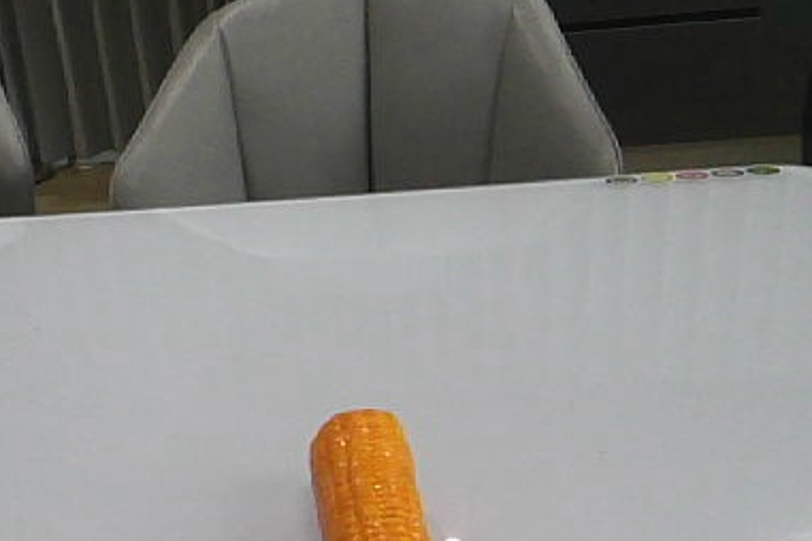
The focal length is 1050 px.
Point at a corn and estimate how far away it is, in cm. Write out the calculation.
Pixel: (365, 484)
Endpoints: (316, 497), (415, 479)
Span in the image = sqrt((415 - 316)**2 + (497 - 479)**2) = 101 px
Real span ~ 4.0 cm
Distance from the camera = focal length * real span / span in the image = 1050 * 4.0 / 101 = 41.6 cm
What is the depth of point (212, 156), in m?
1.015
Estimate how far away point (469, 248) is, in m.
0.768
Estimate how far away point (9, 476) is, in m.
0.521
